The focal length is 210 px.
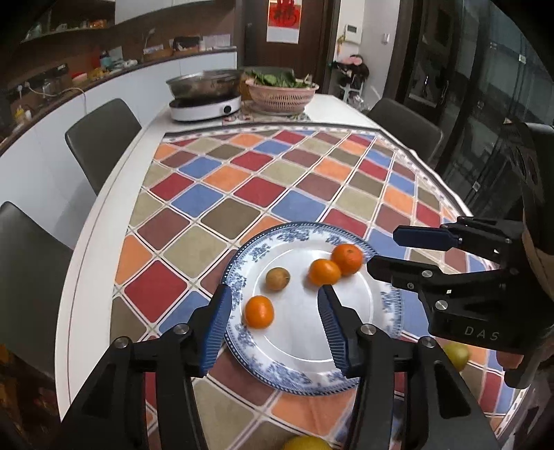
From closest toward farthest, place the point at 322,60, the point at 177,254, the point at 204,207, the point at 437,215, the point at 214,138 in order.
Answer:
the point at 177,254
the point at 204,207
the point at 437,215
the point at 214,138
the point at 322,60

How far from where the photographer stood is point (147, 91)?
1.222 metres

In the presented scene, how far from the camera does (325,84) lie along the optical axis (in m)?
1.782

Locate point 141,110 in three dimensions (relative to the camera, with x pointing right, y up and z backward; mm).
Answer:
(-1130, 1065, -1319)

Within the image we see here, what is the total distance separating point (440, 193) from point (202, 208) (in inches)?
21.91

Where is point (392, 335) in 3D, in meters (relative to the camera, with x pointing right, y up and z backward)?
(0.134, -0.114, -0.196)

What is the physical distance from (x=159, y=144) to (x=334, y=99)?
853 mm

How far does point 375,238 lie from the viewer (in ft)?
1.005

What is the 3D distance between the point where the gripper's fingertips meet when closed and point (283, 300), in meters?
0.111

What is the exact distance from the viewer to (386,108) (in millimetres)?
685

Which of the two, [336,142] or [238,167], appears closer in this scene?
[238,167]

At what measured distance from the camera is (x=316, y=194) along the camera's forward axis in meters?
0.363

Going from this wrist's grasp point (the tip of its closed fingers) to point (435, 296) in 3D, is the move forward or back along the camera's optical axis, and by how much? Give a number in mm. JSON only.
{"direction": "back", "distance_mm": 46}

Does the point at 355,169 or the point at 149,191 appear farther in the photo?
the point at 355,169

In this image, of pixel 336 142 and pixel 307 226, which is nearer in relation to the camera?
pixel 307 226

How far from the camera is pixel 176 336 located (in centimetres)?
7.3

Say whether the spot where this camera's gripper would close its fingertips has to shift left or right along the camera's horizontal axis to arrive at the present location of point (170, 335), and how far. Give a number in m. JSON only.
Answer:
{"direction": "left", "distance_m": 0.042}

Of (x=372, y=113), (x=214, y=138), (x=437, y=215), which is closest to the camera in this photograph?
(x=437, y=215)

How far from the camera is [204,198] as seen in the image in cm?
34.2

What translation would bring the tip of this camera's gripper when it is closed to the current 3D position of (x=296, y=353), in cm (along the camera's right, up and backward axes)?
(2.3, -8.7, -6.3)

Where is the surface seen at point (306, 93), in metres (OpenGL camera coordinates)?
(0.099, 0.440, -0.553)

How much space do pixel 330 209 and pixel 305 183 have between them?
0.251 feet

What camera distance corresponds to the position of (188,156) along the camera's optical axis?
16.98 inches

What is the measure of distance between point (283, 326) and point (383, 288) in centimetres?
13.4

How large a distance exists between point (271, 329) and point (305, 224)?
0.489ft

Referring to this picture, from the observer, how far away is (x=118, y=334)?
18.6cm

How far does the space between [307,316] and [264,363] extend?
7.3cm
